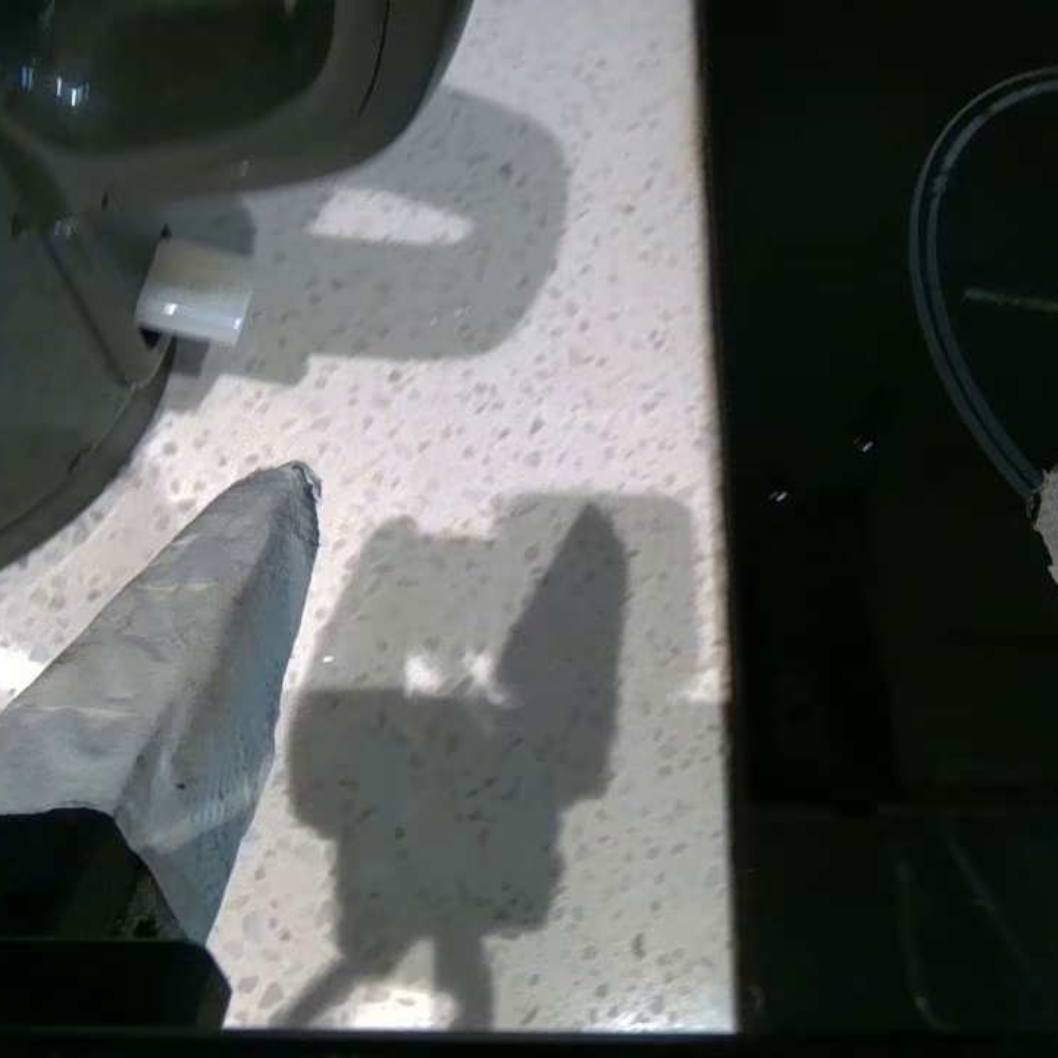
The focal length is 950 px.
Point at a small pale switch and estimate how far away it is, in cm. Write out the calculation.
Position in the image: (196, 293)
Opposite edges: (184, 338), (208, 247)
Size in the image = √((208 − 184)² + (338 − 247)²) = 94 px
True size ≈ 1.7 cm
Depth = focal length × true size / size in the image = 950 × 1.7 / 94 = 17.2 cm
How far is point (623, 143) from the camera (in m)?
0.269
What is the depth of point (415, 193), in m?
0.247
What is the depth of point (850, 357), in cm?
26.1
